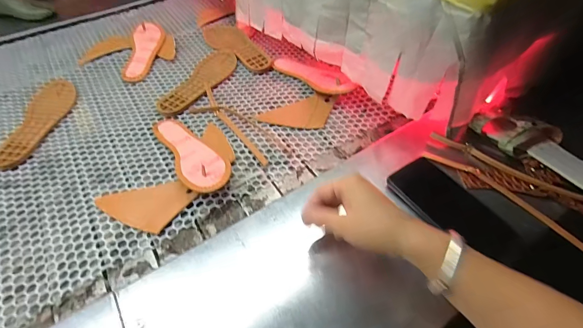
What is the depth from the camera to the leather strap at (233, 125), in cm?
57.6
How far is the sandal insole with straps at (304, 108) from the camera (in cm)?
63.0
